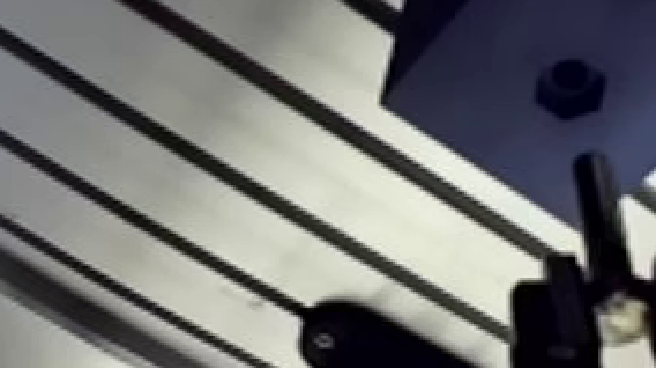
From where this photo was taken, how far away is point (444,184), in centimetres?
35.3 cm
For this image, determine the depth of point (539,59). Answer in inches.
8.8 in
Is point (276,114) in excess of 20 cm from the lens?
Yep
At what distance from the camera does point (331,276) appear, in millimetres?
391 mm
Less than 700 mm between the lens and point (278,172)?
Yep
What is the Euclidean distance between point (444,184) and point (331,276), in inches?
2.8 in
